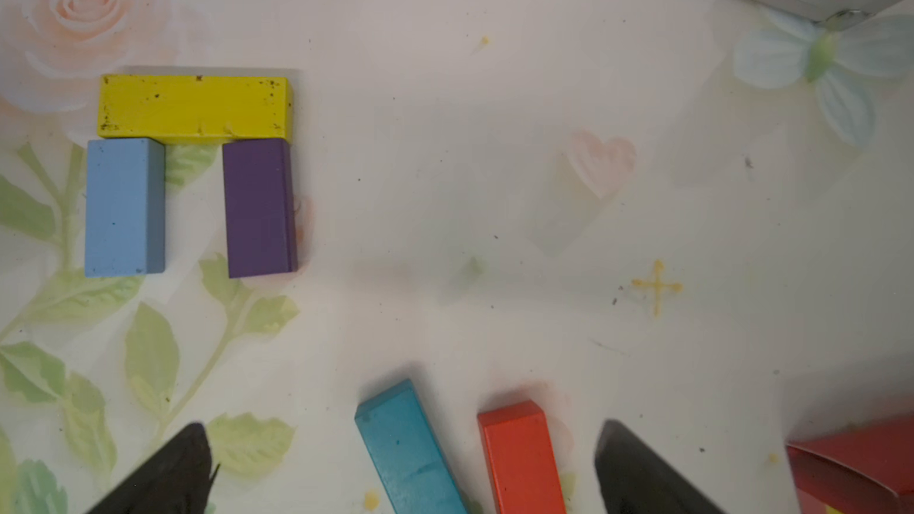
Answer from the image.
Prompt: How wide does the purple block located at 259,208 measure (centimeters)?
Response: 3 cm

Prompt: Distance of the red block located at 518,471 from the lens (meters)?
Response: 0.18 m

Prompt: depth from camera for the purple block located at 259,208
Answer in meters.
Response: 0.18 m

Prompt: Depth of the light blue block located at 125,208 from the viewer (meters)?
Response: 0.18 m

